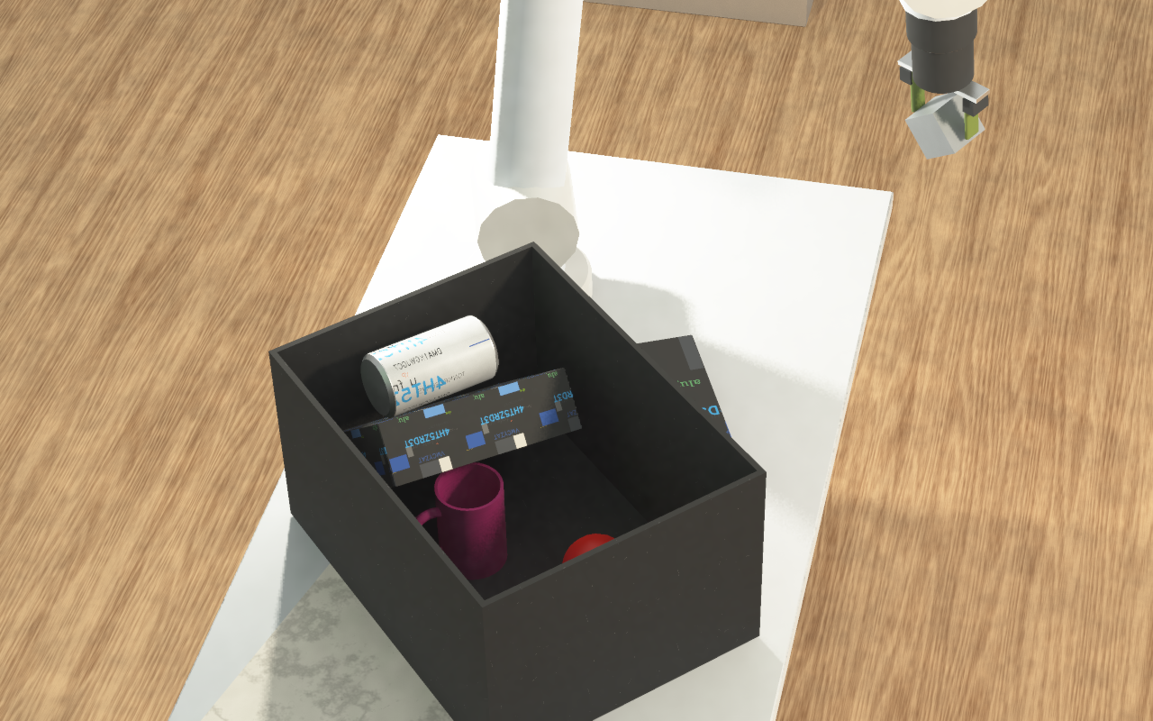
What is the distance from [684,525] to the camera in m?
2.234

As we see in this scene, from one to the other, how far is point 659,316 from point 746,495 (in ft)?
1.753

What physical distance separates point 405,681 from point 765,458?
46.8 cm

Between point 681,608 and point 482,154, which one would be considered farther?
point 482,154

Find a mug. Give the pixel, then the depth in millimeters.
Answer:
(470, 519), 2406 millimeters

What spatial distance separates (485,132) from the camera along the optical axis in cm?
414.5

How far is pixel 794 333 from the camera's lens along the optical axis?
2.737 m

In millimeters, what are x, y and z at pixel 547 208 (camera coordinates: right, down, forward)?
(-31, -161, 2641)

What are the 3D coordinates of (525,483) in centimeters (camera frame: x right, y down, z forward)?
(-5.2, 12.6, 256.1)

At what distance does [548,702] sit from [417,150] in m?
1.970

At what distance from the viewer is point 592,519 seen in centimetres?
252.1

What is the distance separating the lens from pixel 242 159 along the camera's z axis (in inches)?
161.60

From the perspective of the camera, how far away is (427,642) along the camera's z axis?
230.9 cm

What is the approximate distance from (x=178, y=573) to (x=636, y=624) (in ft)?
4.186

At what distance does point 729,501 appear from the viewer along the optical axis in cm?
225.0

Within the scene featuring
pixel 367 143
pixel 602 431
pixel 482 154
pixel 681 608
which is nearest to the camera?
pixel 681 608

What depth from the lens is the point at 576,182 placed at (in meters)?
2.947

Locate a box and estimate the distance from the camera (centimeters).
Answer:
(467, 427), 238.7 centimeters

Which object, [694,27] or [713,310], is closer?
[713,310]
